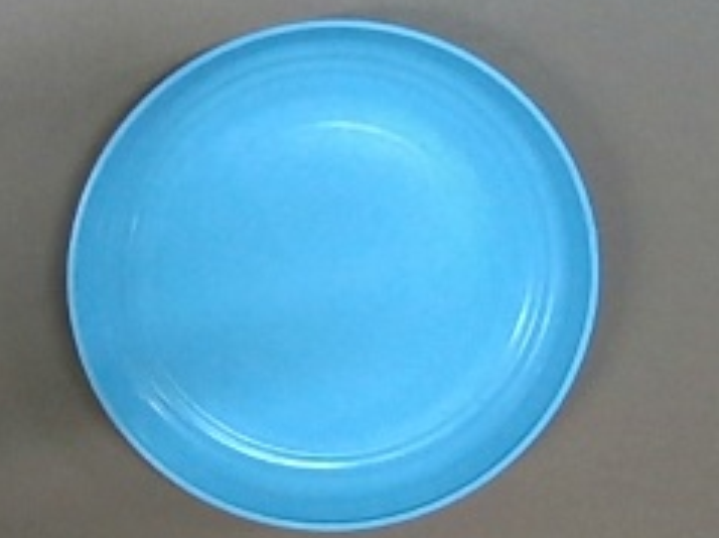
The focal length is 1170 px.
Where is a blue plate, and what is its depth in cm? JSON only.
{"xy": [330, 261], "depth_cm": 45.2}
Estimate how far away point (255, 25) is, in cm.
43.4
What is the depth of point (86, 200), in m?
0.42
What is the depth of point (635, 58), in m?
0.44
